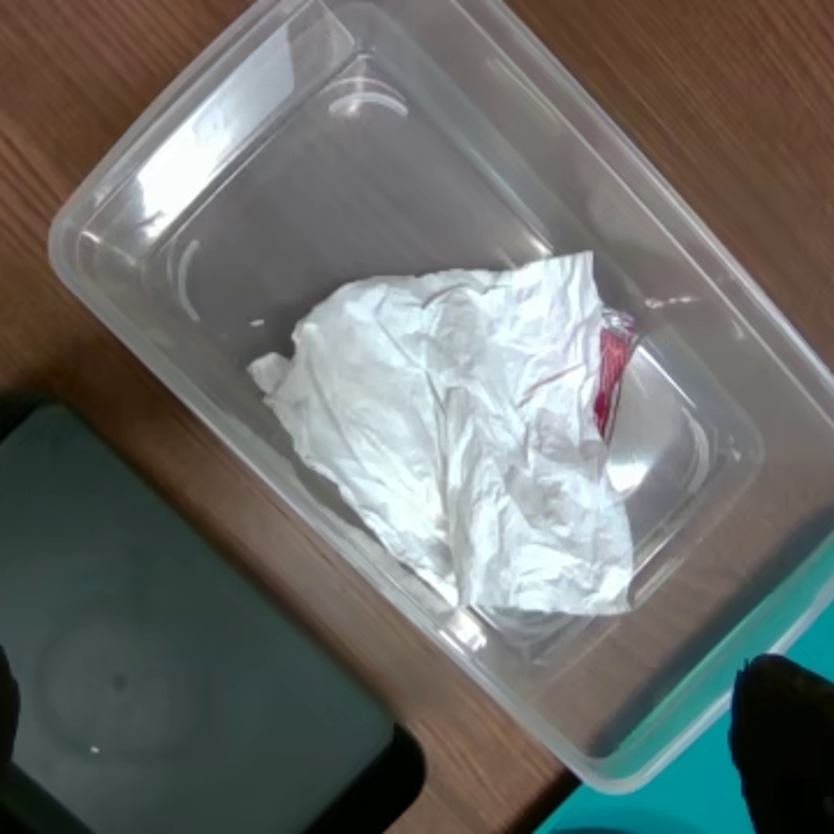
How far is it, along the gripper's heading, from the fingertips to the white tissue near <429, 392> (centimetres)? Roughly 23.8 centimetres ahead of the tips.
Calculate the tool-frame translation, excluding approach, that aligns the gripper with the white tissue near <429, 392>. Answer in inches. Move 0.9 inches right and 2.6 inches down.
